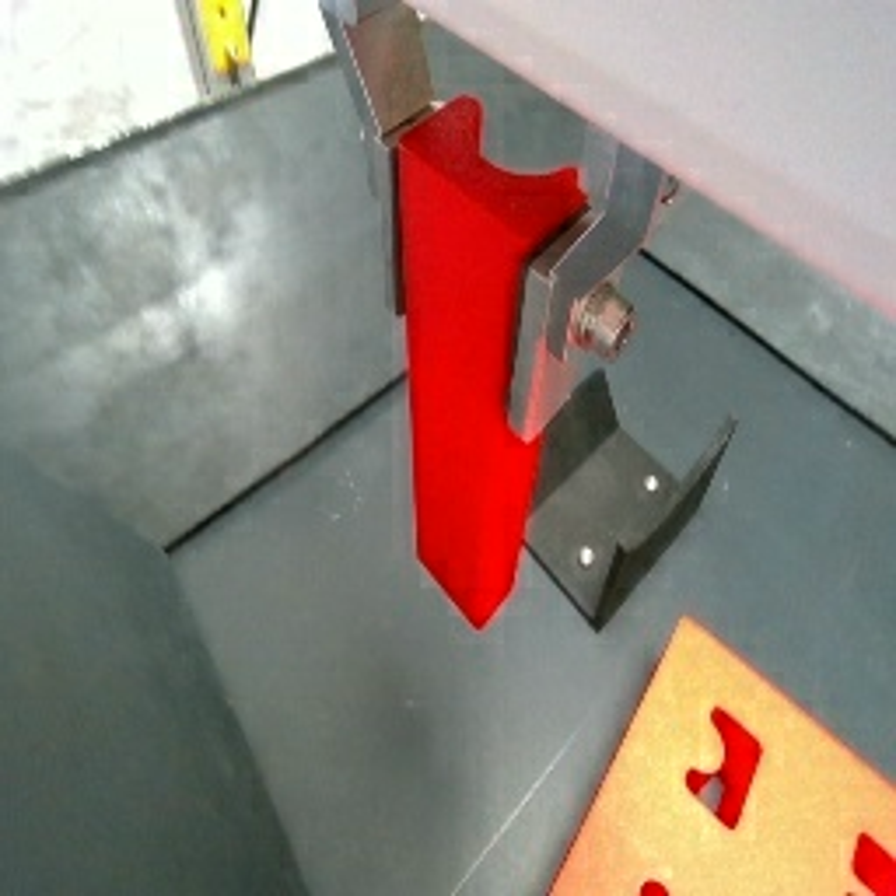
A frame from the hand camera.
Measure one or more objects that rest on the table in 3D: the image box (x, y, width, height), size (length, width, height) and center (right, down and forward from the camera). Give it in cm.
1. black metal bracket: [528, 371, 207, 259]; [11.9, 10.7, 7.1]; [11.2, 1.5, 38.8] cm

